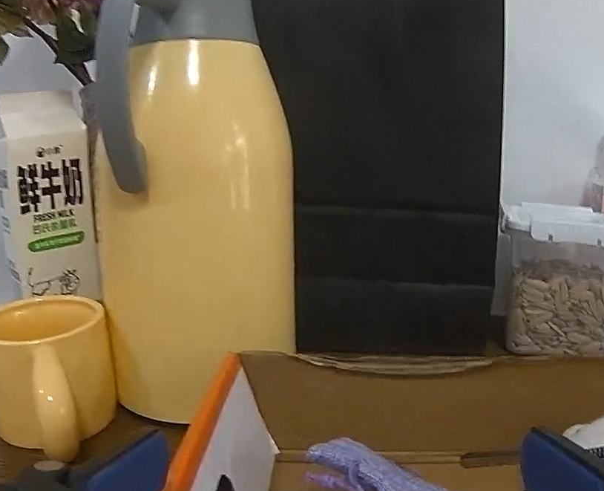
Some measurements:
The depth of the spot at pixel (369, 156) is 0.460 m.
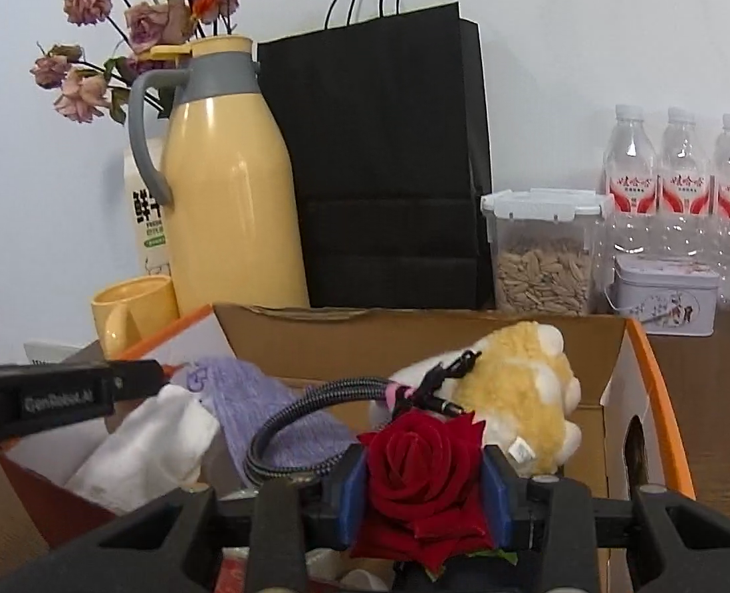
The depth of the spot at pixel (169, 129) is 0.434 m.
